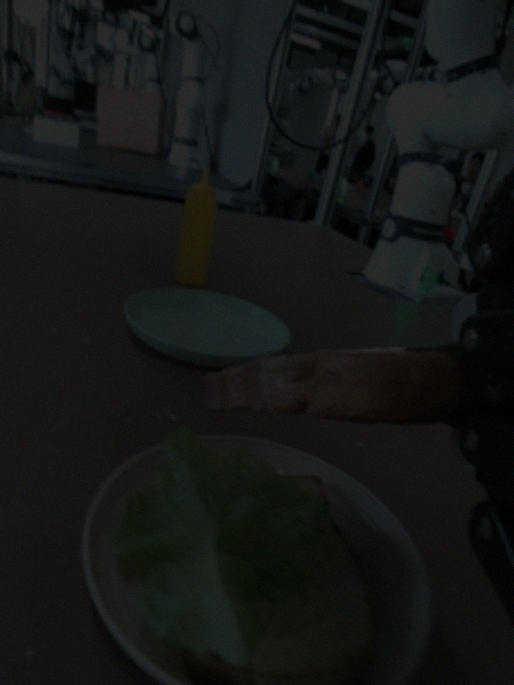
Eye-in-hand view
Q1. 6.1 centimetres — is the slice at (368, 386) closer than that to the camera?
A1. No

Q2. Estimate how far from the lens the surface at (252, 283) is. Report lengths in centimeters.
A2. 87.2 centimetres

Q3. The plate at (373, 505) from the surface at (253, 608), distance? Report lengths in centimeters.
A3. 14.3 centimetres

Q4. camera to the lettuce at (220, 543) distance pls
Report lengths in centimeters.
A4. 26.1 centimetres

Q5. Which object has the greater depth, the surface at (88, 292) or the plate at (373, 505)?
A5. The surface at (88, 292)

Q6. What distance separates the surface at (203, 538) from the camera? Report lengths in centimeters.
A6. 26.5 centimetres

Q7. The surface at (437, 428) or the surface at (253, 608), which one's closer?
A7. The surface at (253, 608)

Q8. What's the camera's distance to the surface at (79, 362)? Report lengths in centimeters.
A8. 48.2 centimetres

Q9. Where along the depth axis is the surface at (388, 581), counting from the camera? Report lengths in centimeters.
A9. 29.2 centimetres

